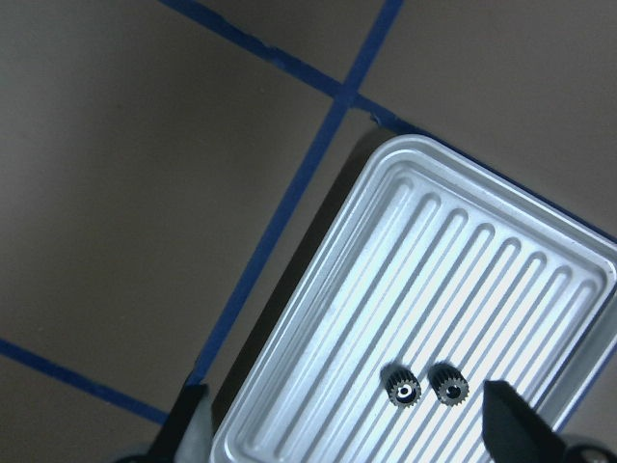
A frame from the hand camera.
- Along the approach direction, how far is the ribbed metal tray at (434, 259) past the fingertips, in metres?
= 0.127
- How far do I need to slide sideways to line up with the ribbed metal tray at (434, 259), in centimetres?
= 6.6 right
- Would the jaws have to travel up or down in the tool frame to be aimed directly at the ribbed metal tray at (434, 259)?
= up
